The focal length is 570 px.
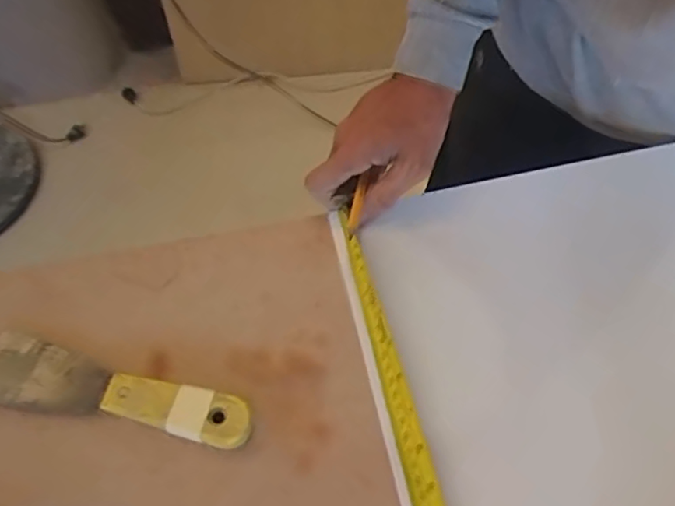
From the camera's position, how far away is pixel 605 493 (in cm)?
39.8

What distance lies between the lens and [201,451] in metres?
0.393

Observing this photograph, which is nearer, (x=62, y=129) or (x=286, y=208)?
(x=62, y=129)

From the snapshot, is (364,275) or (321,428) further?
(364,275)

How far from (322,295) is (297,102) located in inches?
51.80

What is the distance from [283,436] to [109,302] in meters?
0.166

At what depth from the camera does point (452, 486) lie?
38.5cm

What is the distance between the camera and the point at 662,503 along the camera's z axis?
1.282 ft

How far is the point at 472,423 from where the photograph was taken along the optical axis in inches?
16.31

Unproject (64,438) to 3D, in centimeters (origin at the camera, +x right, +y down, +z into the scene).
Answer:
(-18.9, 12.8, 39.4)

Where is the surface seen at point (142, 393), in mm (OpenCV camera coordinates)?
(-135, 97, 393)

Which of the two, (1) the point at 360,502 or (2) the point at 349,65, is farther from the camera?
(2) the point at 349,65

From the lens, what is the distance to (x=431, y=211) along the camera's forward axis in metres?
0.485

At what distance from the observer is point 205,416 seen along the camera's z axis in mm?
387

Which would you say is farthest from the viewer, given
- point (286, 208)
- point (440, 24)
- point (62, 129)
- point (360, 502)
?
point (286, 208)

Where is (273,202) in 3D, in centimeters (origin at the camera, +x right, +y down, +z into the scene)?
(-20.0, -15.7, 177.9)

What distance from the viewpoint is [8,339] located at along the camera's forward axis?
415 mm

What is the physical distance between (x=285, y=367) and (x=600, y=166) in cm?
32.9

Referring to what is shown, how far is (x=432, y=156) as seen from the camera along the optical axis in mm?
460

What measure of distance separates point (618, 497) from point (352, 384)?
201 mm

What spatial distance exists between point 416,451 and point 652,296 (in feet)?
0.805

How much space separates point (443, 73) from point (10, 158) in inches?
57.45

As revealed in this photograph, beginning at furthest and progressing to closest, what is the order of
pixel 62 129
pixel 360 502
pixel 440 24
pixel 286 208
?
pixel 286 208
pixel 62 129
pixel 440 24
pixel 360 502
